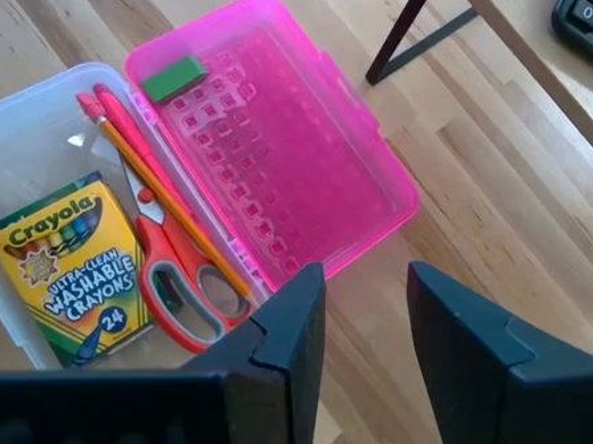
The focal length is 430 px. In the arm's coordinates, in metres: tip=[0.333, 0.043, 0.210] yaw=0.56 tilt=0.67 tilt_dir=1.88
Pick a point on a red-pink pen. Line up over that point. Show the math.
Red-pink pen: pixel (108, 109)
Where the gripper would land: (286, 313)
Gap right in the picture ≈ -0.135 m
Gap up in the picture ≈ 0.137 m
Picture right, in the arm's axes = (cos(yaw), sin(yaw)) = (cos(0.56), sin(0.56)) = (0.847, 0.531)
Picture up, in the arm's axes = (-sin(yaw), cos(yaw)) = (-0.531, 0.847)
Move = gap right × picture right + gap up × picture up = -0.135 × (0.847, 0.531) + 0.137 × (-0.531, 0.847) = (-0.187, 0.044) m
Goal = tip + move = (0.333, 0.043) + (-0.187, 0.044) = (0.146, 0.087) m
Length of the move = √((-0.187)² + 0.044²) = 0.192 m
Lined up before moving (within 0.02 m)? 0.192 ≥ 0.02, so no
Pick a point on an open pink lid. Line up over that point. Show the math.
Open pink lid: pixel (283, 152)
Where the gripper would land: (286, 313)
Gap right in the picture ≈ -0.007 m
Gap up in the picture ≈ 0.126 m
Picture right, in the arm's axes = (cos(yaw), sin(yaw)) = (cos(0.56), sin(0.56)) = (0.847, 0.531)
Picture up, in the arm's axes = (-sin(yaw), cos(yaw)) = (-0.531, 0.847)
Move = gap right × picture right + gap up × picture up = -0.007 × (0.847, 0.531) + 0.126 × (-0.531, 0.847) = (-0.073, 0.103) m
Goal = tip + move = (0.333, 0.043) + (-0.073, 0.103) = (0.260, 0.146) m
Length of the move = √((-0.073)² + 0.103²) = 0.126 m
Lined up before moving (within 0.02 m)? 0.126 ≥ 0.02, so no
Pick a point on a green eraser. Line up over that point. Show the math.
Green eraser: pixel (174, 79)
Where the gripper would land: (286, 313)
Gap right in the picture ≈ -0.095 m
Gap up in the picture ≈ 0.175 m
Picture right, in the arm's axes = (cos(yaw), sin(yaw)) = (cos(0.56), sin(0.56)) = (0.847, 0.531)
Picture up, in the arm's axes = (-sin(yaw), cos(yaw)) = (-0.531, 0.847)
Move = gap right × picture right + gap up × picture up = -0.095 × (0.847, 0.531) + 0.175 × (-0.531, 0.847) = (-0.173, 0.098) m
Goal = tip + move = (0.333, 0.043) + (-0.173, 0.098) = (0.160, 0.141) m
Length of the move = √((-0.173)² + 0.098²) = 0.199 m
Lined up before moving (within 0.02 m)? 0.199 ≥ 0.02, so no
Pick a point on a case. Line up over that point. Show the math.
Case: pixel (31, 138)
Where the gripper would land: (286, 313)
Gap right in the picture ≈ -0.187 m
Gap up in the picture ≈ 0.116 m
Picture right, in the arm's axes = (cos(yaw), sin(yaw)) = (cos(0.56), sin(0.56)) = (0.847, 0.531)
Picture up, in the arm's axes = (-sin(yaw), cos(yaw)) = (-0.531, 0.847)
Move = gap right × picture right + gap up × picture up = -0.187 × (0.847, 0.531) + 0.116 × (-0.531, 0.847) = (-0.220, -0.001) m
Goal = tip + move = (0.333, 0.043) + (-0.220, -0.001) = (0.113, 0.042) m
Length of the move = √((-0.220)² + (-0.001)²) = 0.220 m
Lined up before moving (within 0.02 m)? 0.220 ≥ 0.02, so no
